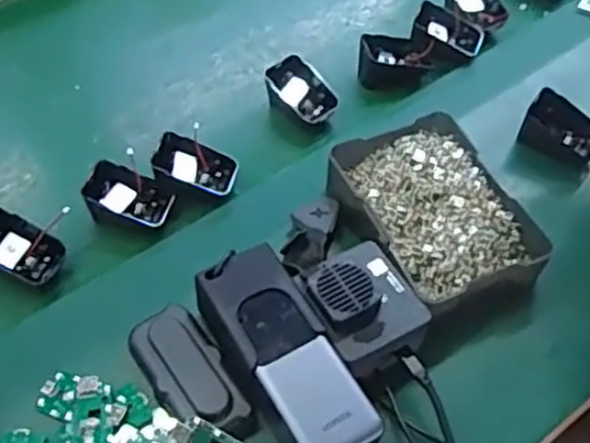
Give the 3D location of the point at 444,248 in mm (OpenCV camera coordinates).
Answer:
(111, 20, 547)

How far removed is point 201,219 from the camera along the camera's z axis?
0.61 meters

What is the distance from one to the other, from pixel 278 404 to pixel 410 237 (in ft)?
0.57

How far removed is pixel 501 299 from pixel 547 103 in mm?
193

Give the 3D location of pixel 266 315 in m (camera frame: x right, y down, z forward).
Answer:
(-0.019, 0.063, 0.484)

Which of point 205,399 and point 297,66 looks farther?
point 297,66

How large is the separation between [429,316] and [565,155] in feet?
0.78

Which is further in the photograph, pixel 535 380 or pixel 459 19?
pixel 459 19

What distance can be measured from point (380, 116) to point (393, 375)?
0.28 m

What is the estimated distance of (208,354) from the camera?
505mm

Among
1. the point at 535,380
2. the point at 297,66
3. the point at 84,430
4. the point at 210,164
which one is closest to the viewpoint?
the point at 84,430

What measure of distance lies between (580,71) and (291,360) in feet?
1.46

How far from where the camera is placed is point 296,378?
466 mm

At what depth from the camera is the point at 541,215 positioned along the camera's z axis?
0.64 m

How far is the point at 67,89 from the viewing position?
28.27 inches

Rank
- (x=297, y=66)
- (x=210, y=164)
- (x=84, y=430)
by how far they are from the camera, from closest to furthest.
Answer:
1. (x=84, y=430)
2. (x=210, y=164)
3. (x=297, y=66)

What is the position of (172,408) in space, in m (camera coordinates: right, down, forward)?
(-0.082, 0.125, 0.486)

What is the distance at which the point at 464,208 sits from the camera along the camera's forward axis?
0.57m

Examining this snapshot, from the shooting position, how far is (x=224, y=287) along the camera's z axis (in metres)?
0.50

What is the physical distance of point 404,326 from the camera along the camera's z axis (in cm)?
50.2

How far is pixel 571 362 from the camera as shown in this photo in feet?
1.78

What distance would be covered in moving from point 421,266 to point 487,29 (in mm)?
325

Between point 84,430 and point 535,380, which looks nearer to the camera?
point 84,430
